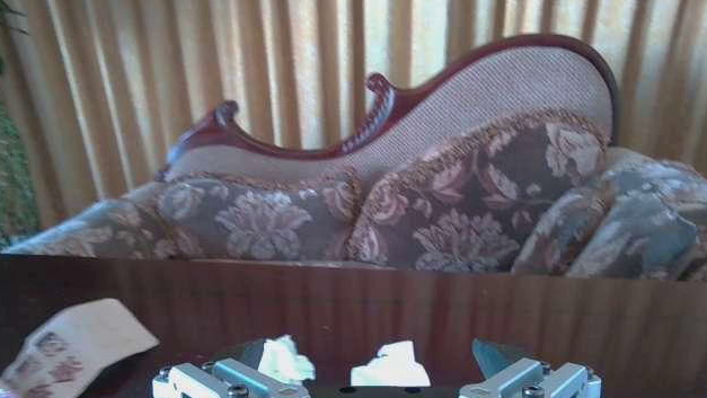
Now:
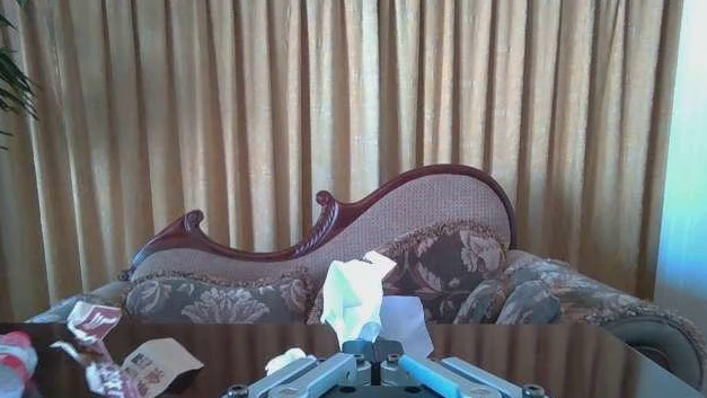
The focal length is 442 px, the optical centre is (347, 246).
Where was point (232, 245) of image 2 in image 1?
[276, 140]
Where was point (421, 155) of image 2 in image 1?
[501, 22]
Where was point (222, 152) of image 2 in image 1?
[260, 29]
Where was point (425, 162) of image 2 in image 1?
[506, 33]
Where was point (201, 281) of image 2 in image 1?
[236, 183]
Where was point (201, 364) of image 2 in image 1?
[153, 341]
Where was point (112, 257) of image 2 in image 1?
[152, 153]
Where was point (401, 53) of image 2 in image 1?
out of view
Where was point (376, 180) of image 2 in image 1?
[442, 59]
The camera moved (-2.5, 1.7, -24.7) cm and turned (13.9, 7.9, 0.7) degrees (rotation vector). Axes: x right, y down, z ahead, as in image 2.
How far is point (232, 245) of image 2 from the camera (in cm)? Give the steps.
In image 1: (276, 140)
Lens distortion: small
With the camera's turn undone = (276, 140) rotated by (-13.9, -7.9, -0.7) degrees = (214, 249)
Shift in x = 214 - 232 = -18 px
Pixels from centre = 214 - 347 = -133 px
Depth = (focal length × move right - pixels from centre × move ahead) / shift = (442 × (-2.5) - (-133) × (-24.7)) / (-18) = (-1105 - 3285.1) / (-18) = -4390.1 / (-18) = 243.9 cm
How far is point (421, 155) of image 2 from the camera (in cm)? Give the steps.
In image 1: (501, 22)
Lens distortion: small
With the camera's turn undone = (501, 22) rotated by (-13.9, -7.9, -0.7) degrees = (424, 148)
Shift in y = 148 - 155 = -7 px, too small to triangulate
Estimated depth ≈ 240.2 cm
